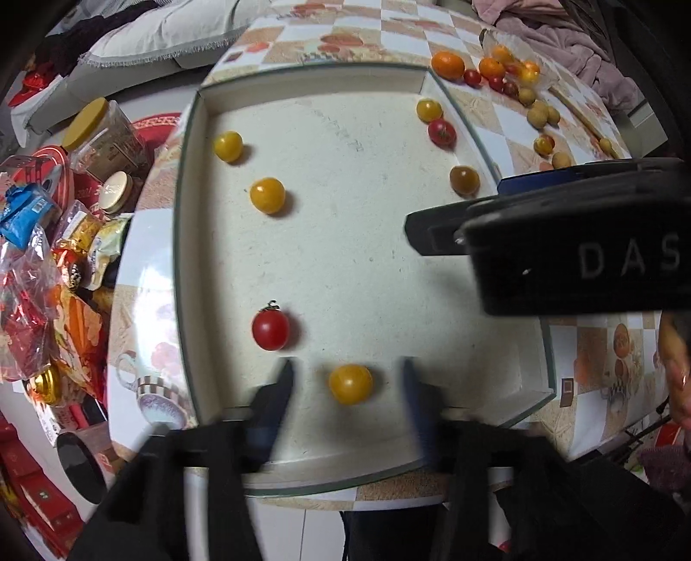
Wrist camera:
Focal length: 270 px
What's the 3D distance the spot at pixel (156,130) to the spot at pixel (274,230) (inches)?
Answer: 21.2
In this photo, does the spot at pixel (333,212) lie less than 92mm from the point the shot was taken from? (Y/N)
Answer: N.
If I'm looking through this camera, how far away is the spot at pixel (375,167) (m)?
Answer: 0.176
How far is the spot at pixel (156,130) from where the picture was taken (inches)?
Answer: 15.1
